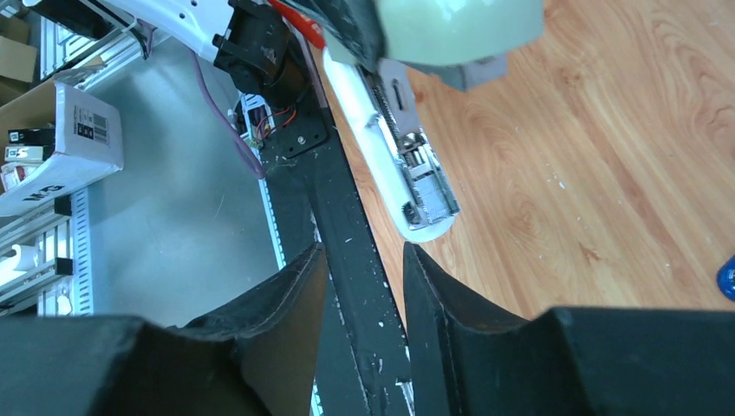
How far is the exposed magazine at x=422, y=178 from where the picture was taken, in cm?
Roughly 15.9 cm from the viewpoint.
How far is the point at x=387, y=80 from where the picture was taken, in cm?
Roughly 14.2 cm from the viewpoint.
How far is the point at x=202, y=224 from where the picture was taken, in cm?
Roughly 54.3 cm from the viewpoint.
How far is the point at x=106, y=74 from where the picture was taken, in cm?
Roughly 71.4 cm from the viewpoint.
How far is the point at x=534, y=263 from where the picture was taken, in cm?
Roughly 38.0 cm from the viewpoint.
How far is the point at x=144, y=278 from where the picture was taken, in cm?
Roughly 55.8 cm from the viewpoint.
